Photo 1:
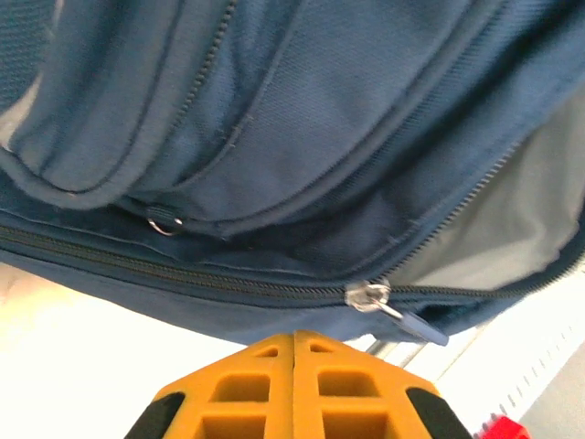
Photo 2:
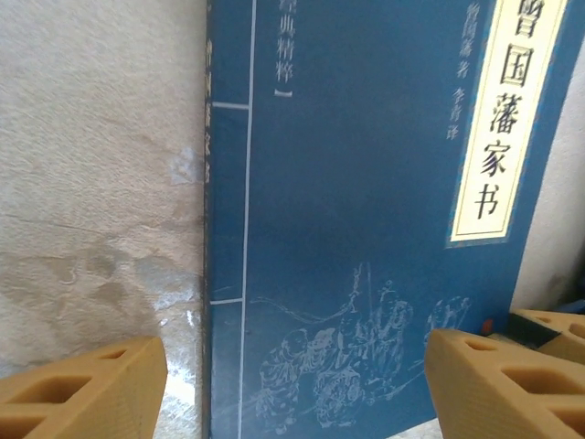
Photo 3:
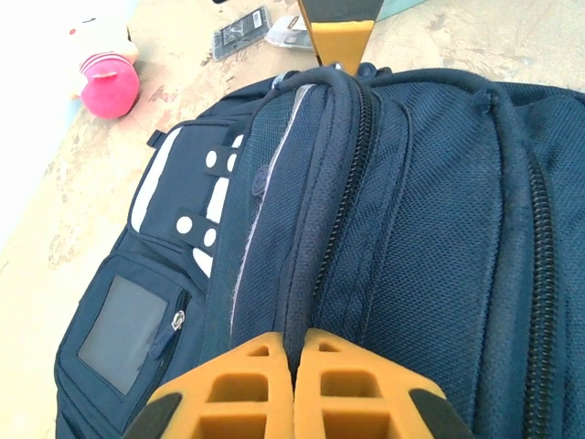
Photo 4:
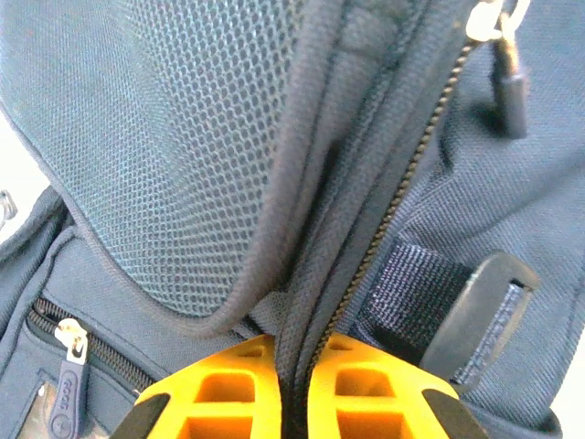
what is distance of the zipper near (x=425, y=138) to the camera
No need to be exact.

~60 mm

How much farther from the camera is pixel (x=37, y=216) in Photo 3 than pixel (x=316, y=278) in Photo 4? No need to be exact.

470 mm

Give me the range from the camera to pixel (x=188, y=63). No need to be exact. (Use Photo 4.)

~72 mm

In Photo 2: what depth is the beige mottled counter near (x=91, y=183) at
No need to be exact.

~80 mm

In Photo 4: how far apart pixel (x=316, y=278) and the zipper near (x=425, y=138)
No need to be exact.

~32 mm

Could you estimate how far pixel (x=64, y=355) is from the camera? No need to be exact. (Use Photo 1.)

~186 mm

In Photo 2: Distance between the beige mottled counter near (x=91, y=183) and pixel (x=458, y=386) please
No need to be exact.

~92 mm

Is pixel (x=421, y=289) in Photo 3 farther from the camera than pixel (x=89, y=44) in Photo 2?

Yes

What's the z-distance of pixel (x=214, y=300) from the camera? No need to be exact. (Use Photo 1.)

~124 mm

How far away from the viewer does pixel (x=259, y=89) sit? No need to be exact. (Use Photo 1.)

~92 mm

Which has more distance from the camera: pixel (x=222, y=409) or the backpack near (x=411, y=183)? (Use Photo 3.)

The backpack near (x=411, y=183)

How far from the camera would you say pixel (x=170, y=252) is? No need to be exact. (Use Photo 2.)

~92 mm

